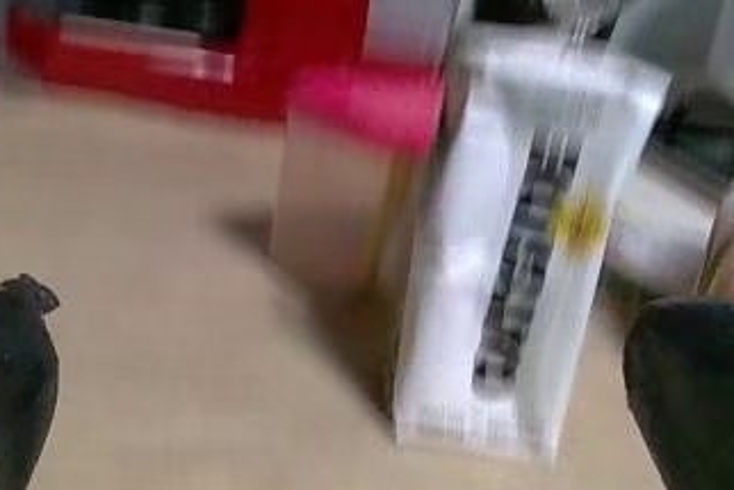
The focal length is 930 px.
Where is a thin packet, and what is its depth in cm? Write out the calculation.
Location: (550, 133)
Edges: (485, 449), (563, 54)
Apparent span = sqrt((563 - 485)**2 + (449 - 54)**2) = 403 px
Real span ~ 9.9 cm
Depth = focal length * real span / apparent span = 930 * 9.9 / 403 = 22.8 cm
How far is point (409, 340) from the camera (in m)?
0.233
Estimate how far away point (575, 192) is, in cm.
21.4
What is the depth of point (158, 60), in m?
0.492
